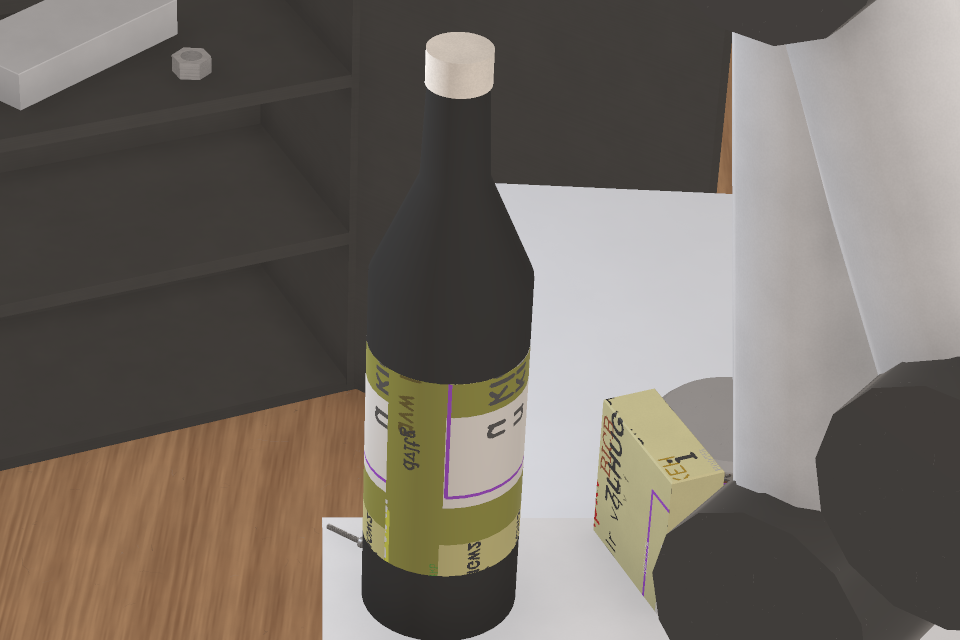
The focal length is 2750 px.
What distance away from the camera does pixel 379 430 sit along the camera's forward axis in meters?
1.274

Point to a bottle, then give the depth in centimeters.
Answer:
(447, 374), 123.8 centimeters

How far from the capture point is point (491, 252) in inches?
48.14

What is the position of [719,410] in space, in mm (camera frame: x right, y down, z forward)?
(125, 47, 1435)

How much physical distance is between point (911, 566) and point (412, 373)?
321 mm

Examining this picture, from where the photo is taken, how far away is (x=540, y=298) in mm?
1586

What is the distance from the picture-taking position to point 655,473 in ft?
4.316

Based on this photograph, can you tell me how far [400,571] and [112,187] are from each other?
4.890 ft

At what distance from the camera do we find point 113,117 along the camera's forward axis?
2502 mm

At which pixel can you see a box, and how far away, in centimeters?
(647, 481), 132.6 centimeters

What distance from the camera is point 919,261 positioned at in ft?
3.153

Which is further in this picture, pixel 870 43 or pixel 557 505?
pixel 557 505

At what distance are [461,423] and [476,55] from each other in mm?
175

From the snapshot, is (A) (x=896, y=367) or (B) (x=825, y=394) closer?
(A) (x=896, y=367)

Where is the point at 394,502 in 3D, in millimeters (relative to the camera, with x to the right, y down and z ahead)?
(-40, 85, 1287)

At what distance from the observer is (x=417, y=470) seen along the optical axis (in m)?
1.270

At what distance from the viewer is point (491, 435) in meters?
1.265

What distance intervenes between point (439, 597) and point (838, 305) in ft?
1.166

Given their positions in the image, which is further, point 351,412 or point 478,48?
point 351,412
